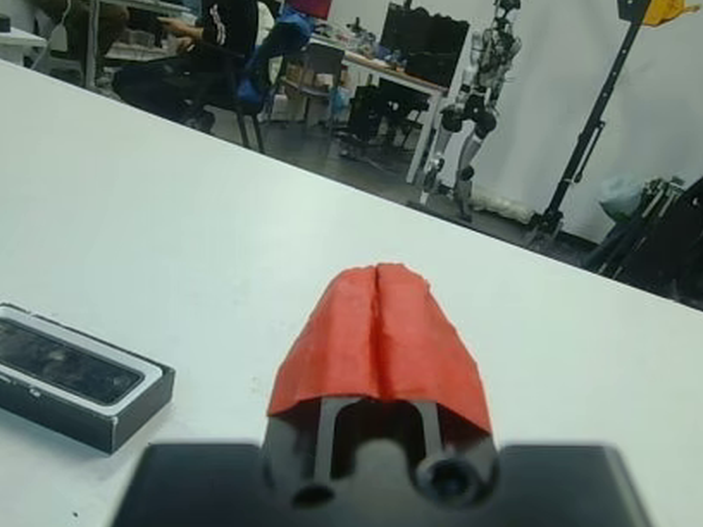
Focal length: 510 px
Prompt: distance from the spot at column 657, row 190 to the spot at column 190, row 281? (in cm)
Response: Just about 302.1 cm.

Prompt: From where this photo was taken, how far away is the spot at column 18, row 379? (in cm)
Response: About 24.1 cm from the camera.

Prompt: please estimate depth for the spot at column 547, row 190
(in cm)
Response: Its depth is about 333.6 cm.

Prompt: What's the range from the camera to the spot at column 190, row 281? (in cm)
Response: That's 40.9 cm.

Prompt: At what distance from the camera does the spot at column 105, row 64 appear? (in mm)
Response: Around 3606 mm.

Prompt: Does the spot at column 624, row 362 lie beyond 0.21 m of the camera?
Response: Yes

